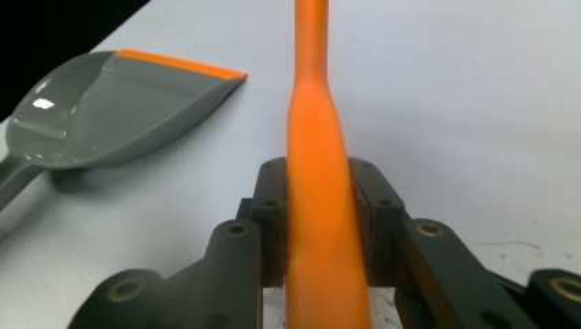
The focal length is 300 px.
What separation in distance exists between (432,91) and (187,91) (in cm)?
19.4

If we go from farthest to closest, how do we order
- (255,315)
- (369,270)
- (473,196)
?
(473,196) > (369,270) > (255,315)

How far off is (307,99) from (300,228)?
4.2 centimetres

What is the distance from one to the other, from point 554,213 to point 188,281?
6.67 inches

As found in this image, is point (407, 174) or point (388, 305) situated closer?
point (388, 305)

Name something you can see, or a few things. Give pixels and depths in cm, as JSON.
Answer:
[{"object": "handle", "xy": [319, 206], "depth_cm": 8.6}]

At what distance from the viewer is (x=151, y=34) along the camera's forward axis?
0.341 metres

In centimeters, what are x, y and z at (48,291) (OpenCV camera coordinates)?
(-15.0, 7.9, 18.4)

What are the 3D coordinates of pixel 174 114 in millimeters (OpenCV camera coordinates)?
(-80, -35, 208)

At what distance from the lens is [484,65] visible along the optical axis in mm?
204

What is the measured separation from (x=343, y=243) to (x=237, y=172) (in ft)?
0.434

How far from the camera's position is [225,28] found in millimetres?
310

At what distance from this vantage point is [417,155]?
177mm

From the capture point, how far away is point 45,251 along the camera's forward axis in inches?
7.96

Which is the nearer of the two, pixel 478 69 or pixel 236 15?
pixel 478 69

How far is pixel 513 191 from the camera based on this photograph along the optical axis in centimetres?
15.3

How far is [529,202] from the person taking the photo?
148 mm

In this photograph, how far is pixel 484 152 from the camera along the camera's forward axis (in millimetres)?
168
